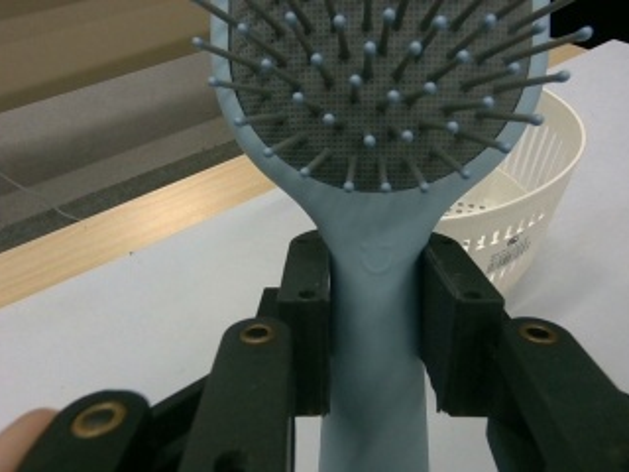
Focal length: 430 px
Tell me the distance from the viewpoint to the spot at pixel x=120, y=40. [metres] 1.346 m
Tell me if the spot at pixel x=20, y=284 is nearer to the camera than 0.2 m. No
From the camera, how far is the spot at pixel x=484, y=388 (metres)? 0.077 m
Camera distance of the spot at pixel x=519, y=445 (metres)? 0.067 m
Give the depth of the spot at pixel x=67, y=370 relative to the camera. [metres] 0.280 m
